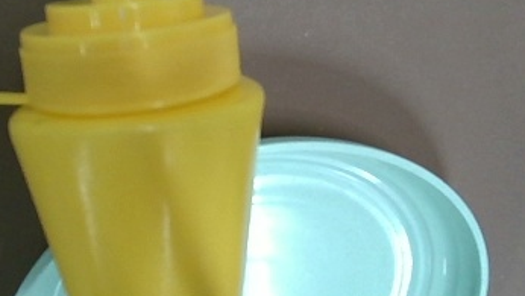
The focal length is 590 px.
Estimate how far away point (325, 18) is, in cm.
19.4
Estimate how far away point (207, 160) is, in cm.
9.2
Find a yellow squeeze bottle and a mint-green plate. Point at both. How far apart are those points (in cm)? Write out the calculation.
Yellow squeeze bottle: pixel (137, 129), depth ~ 8.5 cm
Mint-green plate: pixel (367, 273), depth ~ 25.8 cm
Gap across the image ~ 8.8 cm
Depth gap = 25.8 - 8.5 = 17.3 cm
Straight-line distance = sqrt(gap across the image**2 + depth gap**2) = sqrt(8.8**2 + 17.3**2) = 19.4 cm
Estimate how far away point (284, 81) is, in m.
0.202
